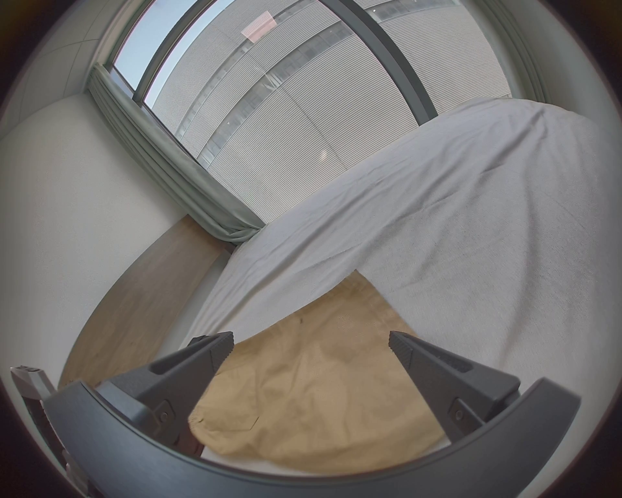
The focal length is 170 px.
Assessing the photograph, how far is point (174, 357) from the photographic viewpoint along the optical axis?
48mm

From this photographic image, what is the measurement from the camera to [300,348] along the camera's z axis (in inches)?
9.91

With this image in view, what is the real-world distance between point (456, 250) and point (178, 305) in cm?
119.1

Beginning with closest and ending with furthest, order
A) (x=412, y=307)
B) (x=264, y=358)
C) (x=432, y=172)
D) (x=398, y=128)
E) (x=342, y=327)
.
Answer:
(x=412, y=307), (x=342, y=327), (x=264, y=358), (x=432, y=172), (x=398, y=128)

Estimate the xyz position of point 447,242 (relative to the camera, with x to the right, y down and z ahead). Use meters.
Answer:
(0.210, -0.012, 0.213)

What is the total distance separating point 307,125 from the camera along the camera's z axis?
0.86m

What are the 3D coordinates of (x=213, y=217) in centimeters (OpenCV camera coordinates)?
(-70.2, -22.8, 109.4)

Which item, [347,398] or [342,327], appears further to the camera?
[342,327]

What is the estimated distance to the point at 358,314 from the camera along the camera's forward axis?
0.23 m

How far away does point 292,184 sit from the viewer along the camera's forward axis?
3.587 ft

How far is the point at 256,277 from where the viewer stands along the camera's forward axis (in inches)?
23.91

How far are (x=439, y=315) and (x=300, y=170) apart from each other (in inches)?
42.18

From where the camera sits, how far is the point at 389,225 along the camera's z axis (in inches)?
12.98

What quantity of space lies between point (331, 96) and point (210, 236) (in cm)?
124.5

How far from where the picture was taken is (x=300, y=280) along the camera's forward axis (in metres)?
0.41

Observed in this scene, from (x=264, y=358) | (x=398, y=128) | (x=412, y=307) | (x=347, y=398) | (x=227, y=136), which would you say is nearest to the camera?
(x=347, y=398)

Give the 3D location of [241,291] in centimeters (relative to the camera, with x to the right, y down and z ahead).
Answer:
(-27.0, 16.4, 61.5)

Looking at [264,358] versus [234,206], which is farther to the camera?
[234,206]

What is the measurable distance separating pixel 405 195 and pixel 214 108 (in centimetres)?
123.3

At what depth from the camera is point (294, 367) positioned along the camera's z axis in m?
0.23

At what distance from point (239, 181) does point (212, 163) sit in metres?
0.25

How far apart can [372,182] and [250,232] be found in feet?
3.10

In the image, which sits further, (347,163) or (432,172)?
(347,163)
